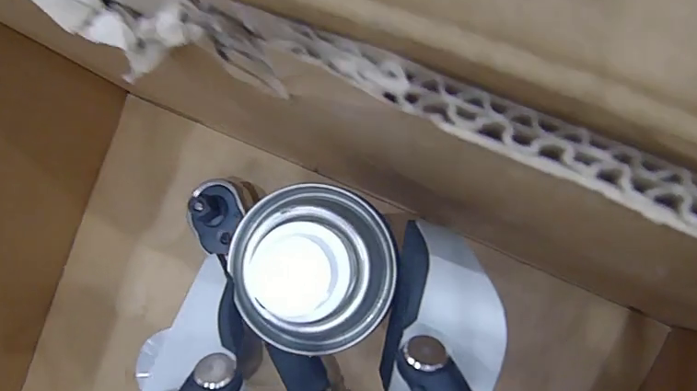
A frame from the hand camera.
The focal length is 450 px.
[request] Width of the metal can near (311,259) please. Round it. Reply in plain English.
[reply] About 4 centimeters.
